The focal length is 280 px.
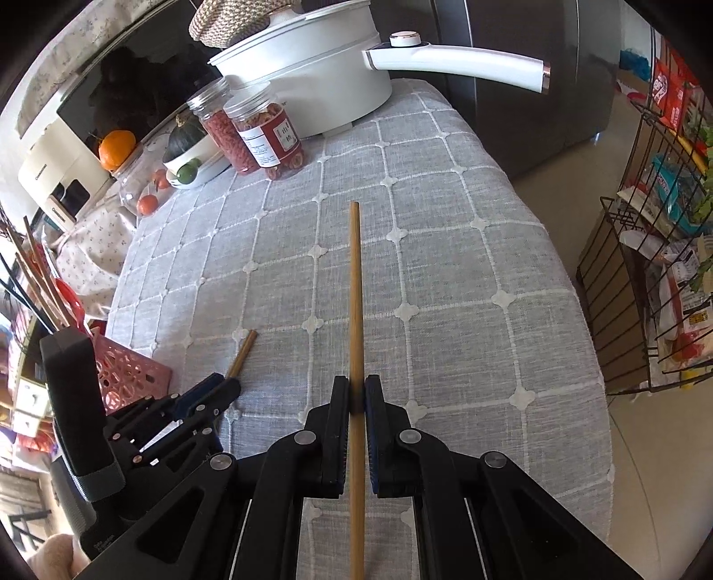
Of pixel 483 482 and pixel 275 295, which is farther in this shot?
pixel 275 295

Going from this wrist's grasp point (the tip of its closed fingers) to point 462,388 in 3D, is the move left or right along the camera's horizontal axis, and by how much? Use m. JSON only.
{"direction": "right", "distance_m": 0.065}

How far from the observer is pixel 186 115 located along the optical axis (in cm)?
28.9

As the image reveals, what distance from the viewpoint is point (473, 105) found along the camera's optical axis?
32.5cm

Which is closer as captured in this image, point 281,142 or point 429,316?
point 429,316

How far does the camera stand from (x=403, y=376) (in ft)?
0.573

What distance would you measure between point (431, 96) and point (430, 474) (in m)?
0.434

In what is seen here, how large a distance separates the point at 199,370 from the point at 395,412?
0.208m

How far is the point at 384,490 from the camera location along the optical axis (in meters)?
0.065

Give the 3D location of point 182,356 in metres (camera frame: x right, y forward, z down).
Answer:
(-0.180, 0.237, 0.043)

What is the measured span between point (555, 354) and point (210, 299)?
0.999 feet

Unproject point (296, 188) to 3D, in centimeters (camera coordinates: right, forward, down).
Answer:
(-7.0, 28.2, -14.1)

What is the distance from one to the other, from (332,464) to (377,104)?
0.390 meters

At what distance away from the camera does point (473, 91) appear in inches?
11.85

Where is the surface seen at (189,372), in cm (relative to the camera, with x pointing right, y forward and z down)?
(-16.4, 22.6, 5.7)

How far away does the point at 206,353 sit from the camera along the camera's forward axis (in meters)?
0.228

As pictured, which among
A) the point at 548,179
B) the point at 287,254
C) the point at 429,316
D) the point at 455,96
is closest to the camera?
the point at 429,316

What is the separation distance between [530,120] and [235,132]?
1.854 ft

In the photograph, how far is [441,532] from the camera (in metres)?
0.043

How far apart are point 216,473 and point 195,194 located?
1.436 ft

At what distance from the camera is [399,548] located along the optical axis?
0.125 meters

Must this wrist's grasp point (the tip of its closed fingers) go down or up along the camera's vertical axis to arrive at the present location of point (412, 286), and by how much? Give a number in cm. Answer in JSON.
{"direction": "up", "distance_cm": 5.6}

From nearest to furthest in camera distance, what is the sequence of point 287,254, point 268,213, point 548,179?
point 287,254 → point 268,213 → point 548,179

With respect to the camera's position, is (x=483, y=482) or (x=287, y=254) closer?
(x=483, y=482)

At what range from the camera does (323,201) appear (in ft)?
0.853

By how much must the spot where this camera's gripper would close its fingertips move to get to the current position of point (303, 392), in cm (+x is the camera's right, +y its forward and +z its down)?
(-4.1, 6.0, 2.0)

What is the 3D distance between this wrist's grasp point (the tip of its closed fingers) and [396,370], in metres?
0.054
